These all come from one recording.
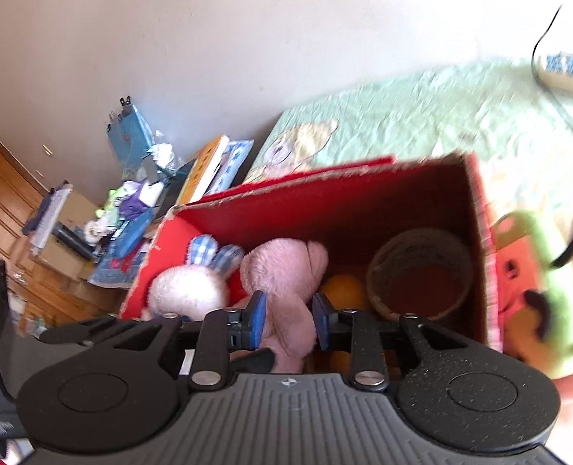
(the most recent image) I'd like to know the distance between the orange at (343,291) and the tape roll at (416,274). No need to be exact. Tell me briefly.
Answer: Roughly 3 inches.
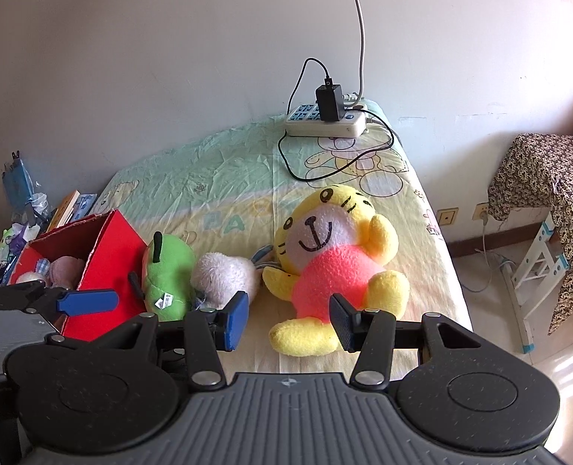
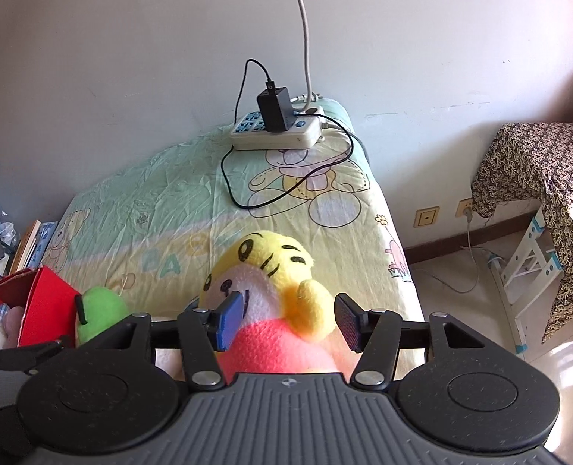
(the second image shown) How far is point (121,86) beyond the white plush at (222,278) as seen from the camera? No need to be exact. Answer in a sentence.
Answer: The gap is 11 inches.
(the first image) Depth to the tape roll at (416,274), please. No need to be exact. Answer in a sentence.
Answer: It's 9 inches away.
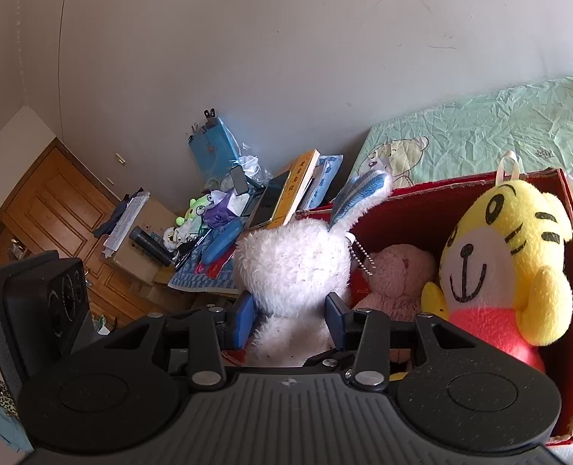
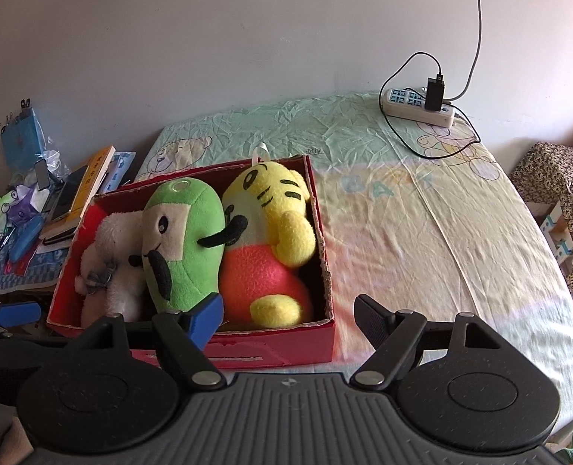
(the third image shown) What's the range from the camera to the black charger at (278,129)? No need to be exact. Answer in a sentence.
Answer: I'd say 16 inches.
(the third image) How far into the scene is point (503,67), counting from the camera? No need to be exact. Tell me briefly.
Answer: Depth: 18 inches.
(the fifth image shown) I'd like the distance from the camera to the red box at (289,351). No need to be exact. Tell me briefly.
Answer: Estimated at 9 inches.
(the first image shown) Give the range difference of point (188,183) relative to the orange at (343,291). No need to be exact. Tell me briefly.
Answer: Something like 14 inches.
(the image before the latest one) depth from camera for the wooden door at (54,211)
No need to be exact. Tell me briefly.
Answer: 72 inches, roughly.
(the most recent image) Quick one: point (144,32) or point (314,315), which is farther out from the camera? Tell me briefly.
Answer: Farther: point (144,32)
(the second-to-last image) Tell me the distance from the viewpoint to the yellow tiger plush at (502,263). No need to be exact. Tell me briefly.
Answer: Estimated at 5 inches.
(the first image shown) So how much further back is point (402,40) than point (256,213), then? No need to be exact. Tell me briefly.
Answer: 6 inches, approximately.
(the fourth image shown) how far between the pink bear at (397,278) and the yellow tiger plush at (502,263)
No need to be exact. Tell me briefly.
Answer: About 4 inches apart.
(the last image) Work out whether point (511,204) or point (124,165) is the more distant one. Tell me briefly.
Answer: Point (124,165), I'd say.
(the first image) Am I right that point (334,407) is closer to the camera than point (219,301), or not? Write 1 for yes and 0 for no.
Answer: 1
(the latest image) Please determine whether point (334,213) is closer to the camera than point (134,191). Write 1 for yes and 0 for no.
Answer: 0
